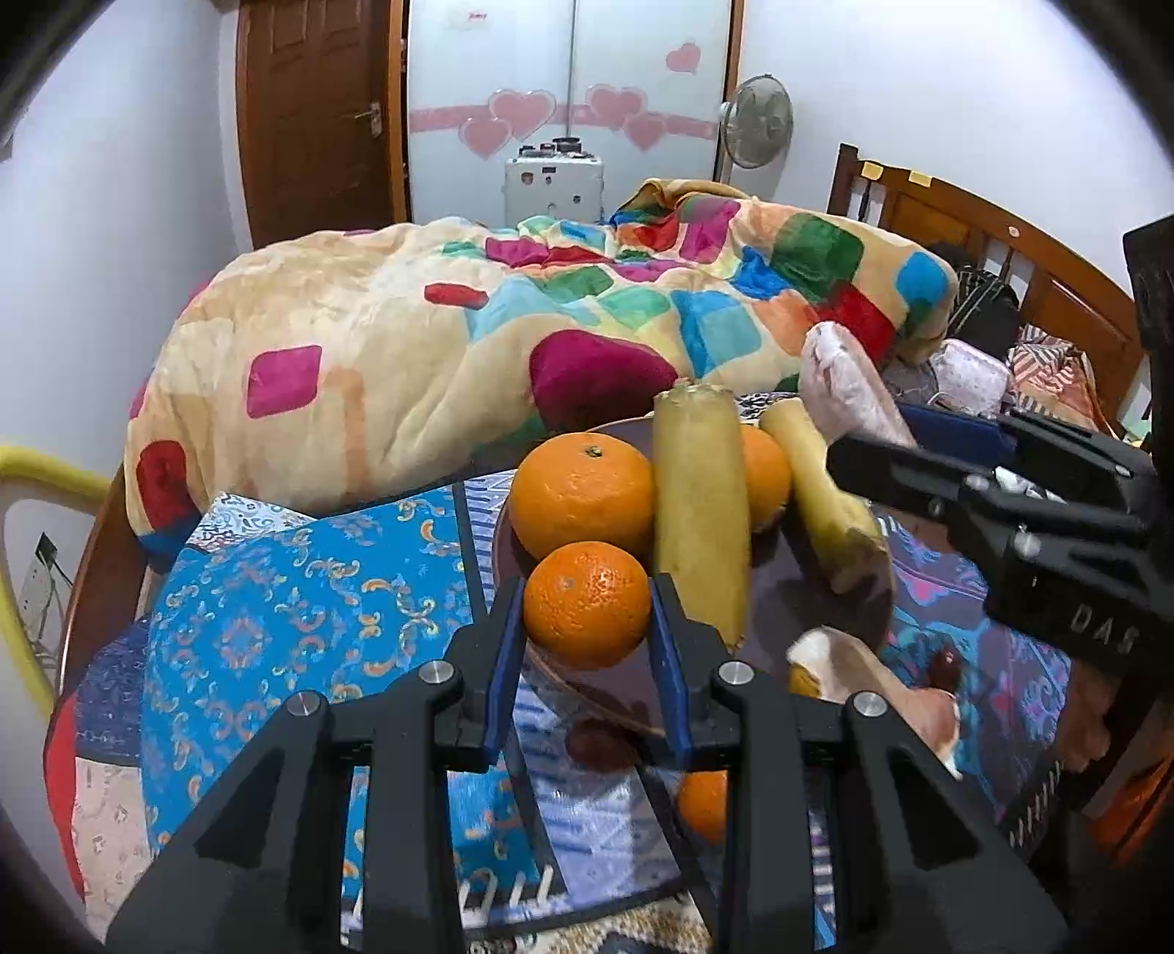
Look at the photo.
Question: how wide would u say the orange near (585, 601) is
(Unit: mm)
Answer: 30 mm

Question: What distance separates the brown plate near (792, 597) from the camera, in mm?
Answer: 192 mm

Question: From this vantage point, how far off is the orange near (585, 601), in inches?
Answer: 4 in

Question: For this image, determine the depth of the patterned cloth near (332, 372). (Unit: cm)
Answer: 39 cm

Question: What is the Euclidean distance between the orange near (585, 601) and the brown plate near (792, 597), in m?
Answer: 0.14 m

